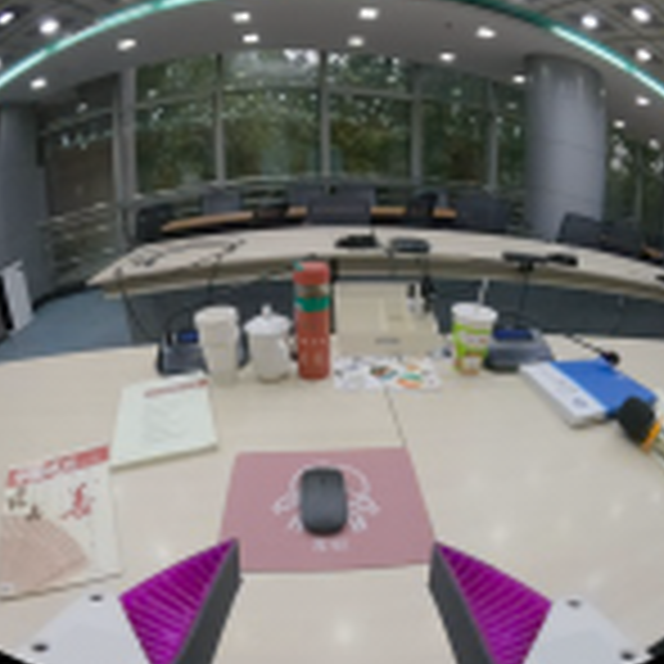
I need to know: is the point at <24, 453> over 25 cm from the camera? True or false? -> true
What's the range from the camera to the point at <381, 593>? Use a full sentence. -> The point at <381, 593> lies at roughly 34.9 cm from the camera.
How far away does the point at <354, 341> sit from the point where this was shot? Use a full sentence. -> Looking through the camera, the point at <354, 341> is about 85.7 cm away.
